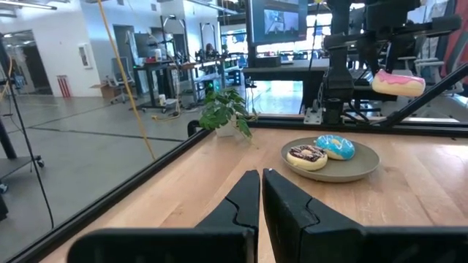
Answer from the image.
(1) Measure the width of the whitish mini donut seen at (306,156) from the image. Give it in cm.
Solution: about 7.6 cm
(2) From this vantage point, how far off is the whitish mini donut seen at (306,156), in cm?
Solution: about 47.0 cm
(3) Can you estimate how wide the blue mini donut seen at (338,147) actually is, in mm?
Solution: about 52 mm
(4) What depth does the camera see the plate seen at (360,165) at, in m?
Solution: about 0.476 m
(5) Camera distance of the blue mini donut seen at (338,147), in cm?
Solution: about 49.7 cm
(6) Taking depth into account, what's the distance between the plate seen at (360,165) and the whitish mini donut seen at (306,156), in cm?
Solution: about 11.3 cm
